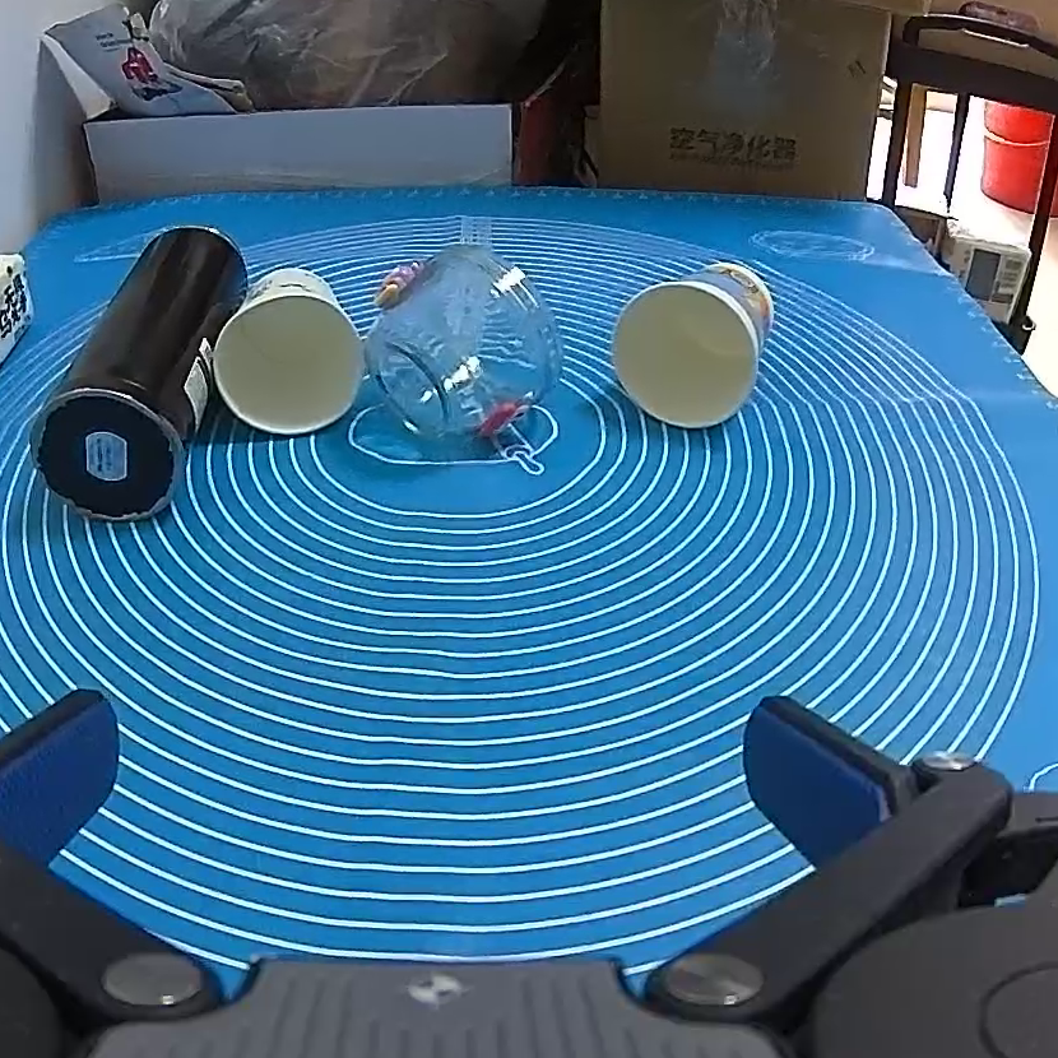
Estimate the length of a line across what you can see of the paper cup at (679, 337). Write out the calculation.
True size ≈ 6.7 cm
Edges: (619, 322), (758, 358)
Size in pixels = √((758 - 619)² + (358 - 322)²) = 144 px
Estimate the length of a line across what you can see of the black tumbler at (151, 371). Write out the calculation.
True size ≈ 6.0 cm
Edges: (84, 345), (209, 395)
Size in pixels = √((209 - 84)² + (395 - 345)²) = 135 px
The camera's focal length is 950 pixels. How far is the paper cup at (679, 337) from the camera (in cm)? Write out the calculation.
Distance = focal length × true size / size in pixels = 950 × 6.7 / 144 = 44.2 cm
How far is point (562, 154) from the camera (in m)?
0.80
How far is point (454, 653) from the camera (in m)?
0.33
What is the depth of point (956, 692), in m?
0.30
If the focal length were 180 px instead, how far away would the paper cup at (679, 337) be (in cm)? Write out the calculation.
Distance = focal length × true size / size in pixels = 180 × 6.7 / 144 = 8.4 cm
